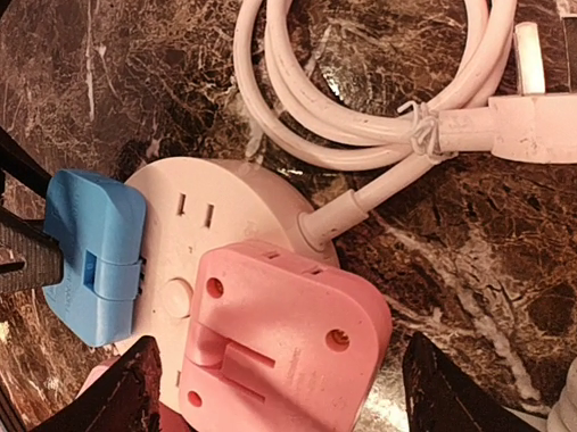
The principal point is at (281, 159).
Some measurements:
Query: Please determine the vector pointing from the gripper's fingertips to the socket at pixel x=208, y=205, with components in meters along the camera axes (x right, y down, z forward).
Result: (-0.024, -0.037, 0.030)
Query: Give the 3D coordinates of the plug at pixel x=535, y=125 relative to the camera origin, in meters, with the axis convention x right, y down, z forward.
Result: (0.057, -0.008, 0.074)
